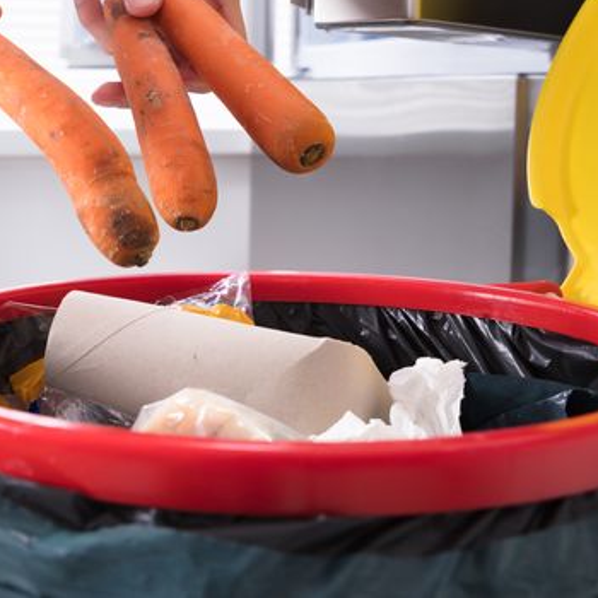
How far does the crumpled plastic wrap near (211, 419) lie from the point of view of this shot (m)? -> Approximately 0.945 m.
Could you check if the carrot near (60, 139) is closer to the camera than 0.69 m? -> No
